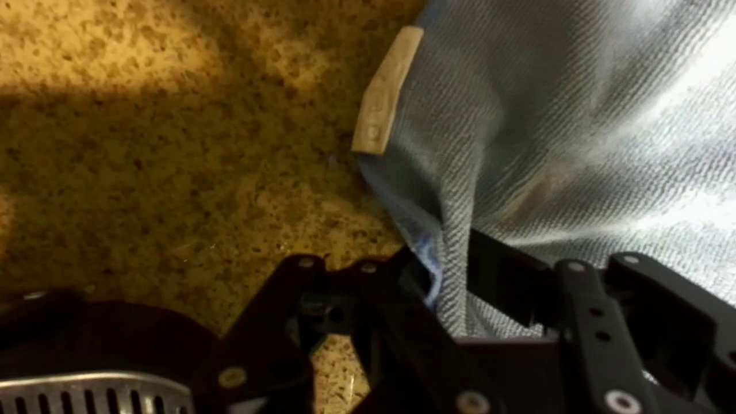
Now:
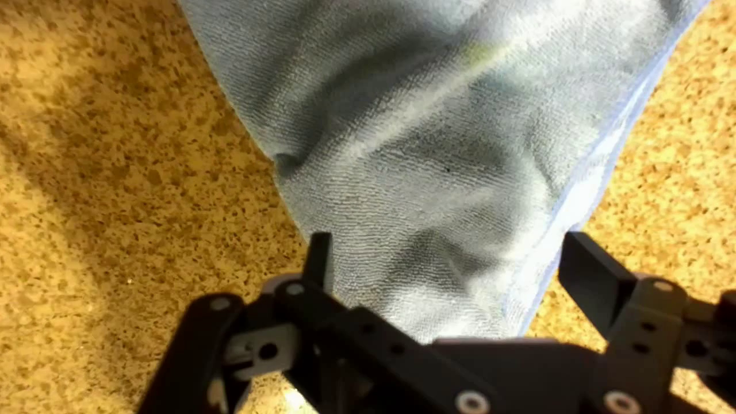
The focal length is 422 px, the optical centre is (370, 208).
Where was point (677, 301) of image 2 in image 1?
on the gripper
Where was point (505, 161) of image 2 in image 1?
out of view
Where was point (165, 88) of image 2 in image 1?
out of view
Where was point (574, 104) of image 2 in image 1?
out of view
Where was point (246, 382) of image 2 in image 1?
on the gripper
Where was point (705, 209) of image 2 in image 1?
out of view
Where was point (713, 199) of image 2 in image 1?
out of view
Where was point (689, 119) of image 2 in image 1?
out of view
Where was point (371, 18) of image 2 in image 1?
out of view
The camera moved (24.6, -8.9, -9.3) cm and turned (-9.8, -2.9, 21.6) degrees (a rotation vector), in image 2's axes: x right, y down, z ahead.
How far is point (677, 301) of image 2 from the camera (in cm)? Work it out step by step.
Match in image 1: it moves with the camera, so can't triangulate
Depth ≈ 11.0 cm
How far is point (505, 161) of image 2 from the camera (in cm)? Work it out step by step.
Match in image 1: out of view, so can't triangulate
Depth ≈ 21.5 cm
